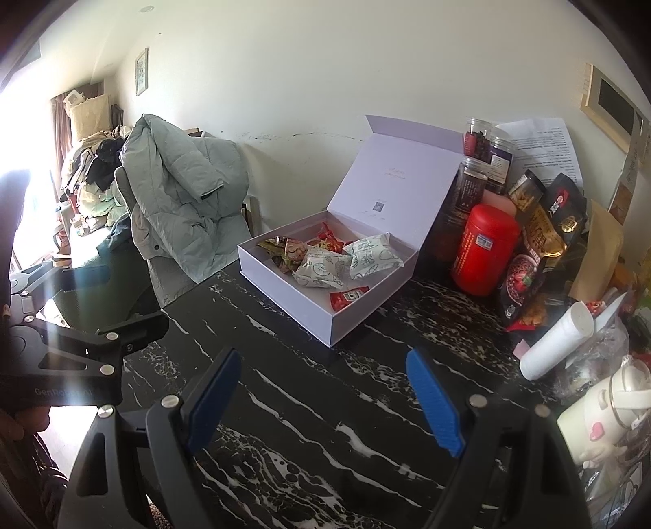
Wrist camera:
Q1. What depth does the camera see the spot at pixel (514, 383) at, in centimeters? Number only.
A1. 26.7

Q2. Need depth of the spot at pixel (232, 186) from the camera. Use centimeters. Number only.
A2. 86.0

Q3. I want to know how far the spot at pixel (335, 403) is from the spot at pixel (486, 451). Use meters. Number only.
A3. 0.237

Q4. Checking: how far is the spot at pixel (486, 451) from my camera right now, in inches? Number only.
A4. 1.9

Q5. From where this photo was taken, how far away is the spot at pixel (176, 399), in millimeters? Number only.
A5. 69

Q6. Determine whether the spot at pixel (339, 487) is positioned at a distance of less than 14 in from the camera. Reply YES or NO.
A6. YES

